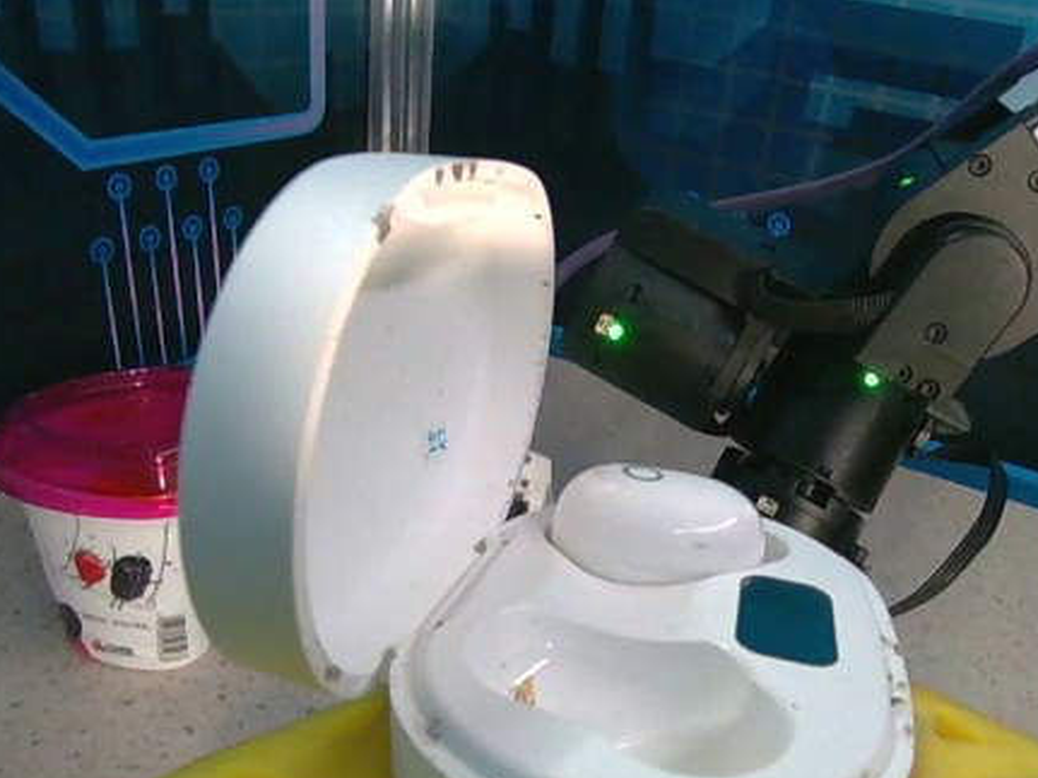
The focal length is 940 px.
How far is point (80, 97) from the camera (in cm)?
56.7
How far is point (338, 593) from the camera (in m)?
0.069
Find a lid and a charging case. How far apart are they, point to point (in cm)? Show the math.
Lid: pixel (376, 348), depth: about 7.8 cm
Charging case: pixel (653, 716), depth: about 6.6 cm
Offset across the image: about 3.5 cm
Depth offset = 7.8 - 6.6 = 1.2 cm
Total distance = sqrt(offset across the image^2 + depth offset^2) = sqrt(3.5^2 + 1.2^2) = 3.7 cm
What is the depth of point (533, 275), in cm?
9.8
